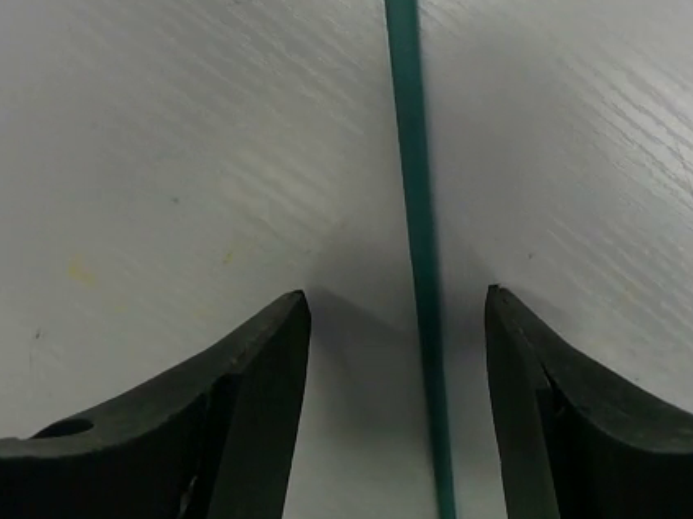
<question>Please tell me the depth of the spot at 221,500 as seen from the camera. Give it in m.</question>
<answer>0.087</answer>
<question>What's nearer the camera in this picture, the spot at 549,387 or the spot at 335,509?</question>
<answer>spot at 549,387</answer>
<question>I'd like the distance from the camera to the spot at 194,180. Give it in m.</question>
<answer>0.151</answer>
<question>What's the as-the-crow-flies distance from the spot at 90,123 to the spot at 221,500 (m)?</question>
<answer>0.098</answer>
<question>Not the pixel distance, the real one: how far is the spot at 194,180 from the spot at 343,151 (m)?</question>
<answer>0.035</answer>
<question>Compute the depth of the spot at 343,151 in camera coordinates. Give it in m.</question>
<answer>0.143</answer>
